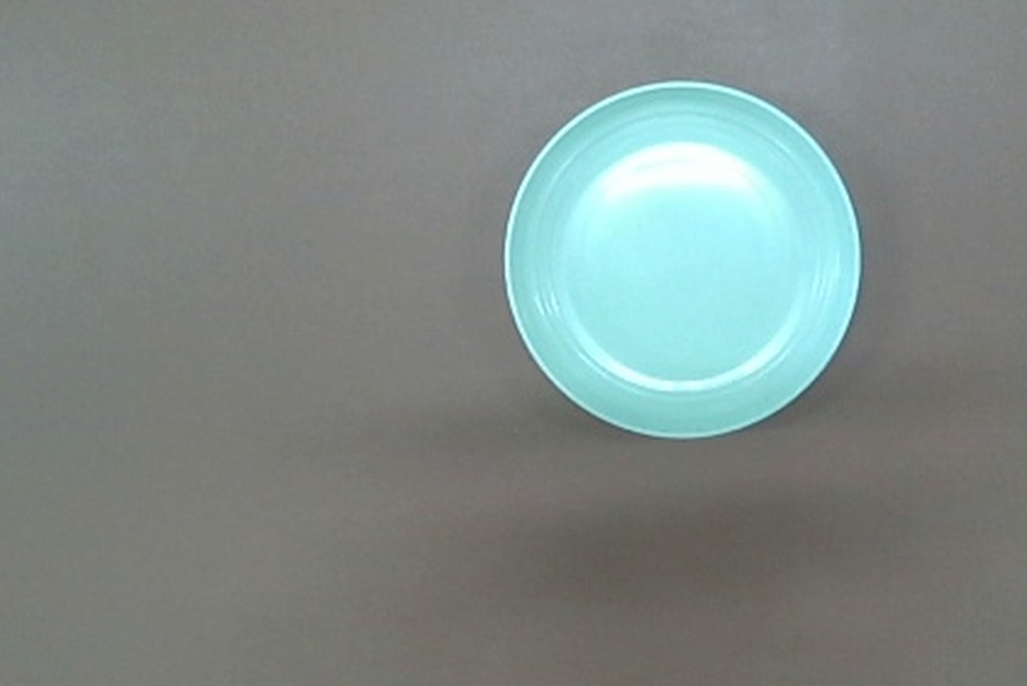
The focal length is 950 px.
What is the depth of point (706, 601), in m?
0.586
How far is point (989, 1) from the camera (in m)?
0.520
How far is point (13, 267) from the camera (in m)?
0.572
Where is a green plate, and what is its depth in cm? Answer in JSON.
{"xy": [679, 245], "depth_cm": 54.4}
